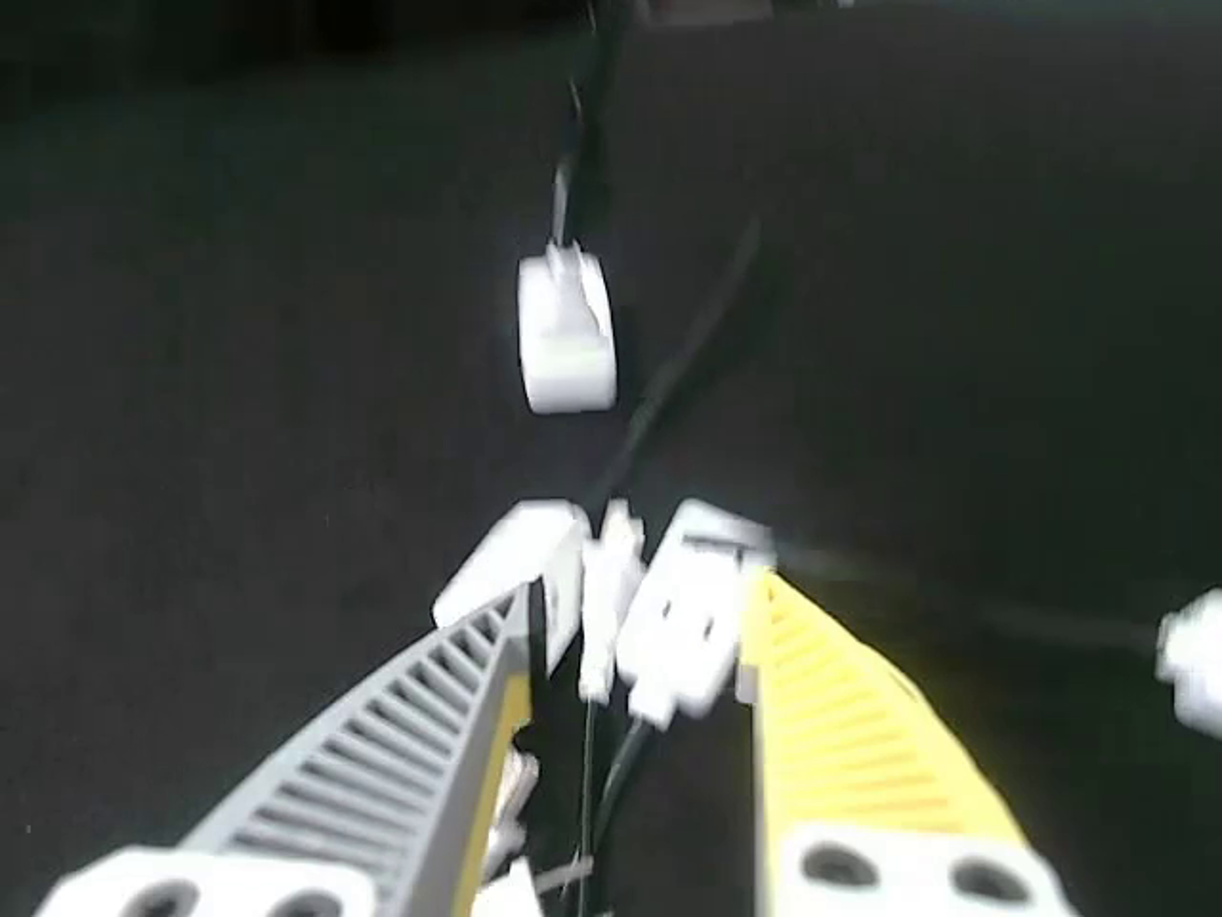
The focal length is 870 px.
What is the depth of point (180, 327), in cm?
28.8
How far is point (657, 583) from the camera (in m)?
0.23
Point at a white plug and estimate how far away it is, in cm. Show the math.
Position in the image: (613, 558)
Endpoints: (607, 702), (616, 502)
Apparent size = √((616 − 607)² + (702 − 502)²) = 200 px
Real size ≈ 5.6 cm
Depth = focal length × real size / apparent size = 870 × 5.6 / 200 = 24.4 cm
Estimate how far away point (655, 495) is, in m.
0.25
